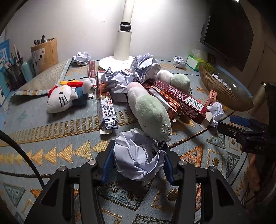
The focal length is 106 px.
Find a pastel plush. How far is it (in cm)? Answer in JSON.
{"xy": [150, 106], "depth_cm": 10.4}
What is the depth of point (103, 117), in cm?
14.7
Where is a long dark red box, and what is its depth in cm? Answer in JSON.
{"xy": [183, 98], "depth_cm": 15.6}
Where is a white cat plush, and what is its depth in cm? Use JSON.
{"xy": [63, 98], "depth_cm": 13.9}
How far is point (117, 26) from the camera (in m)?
0.273
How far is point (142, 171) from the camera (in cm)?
8.8
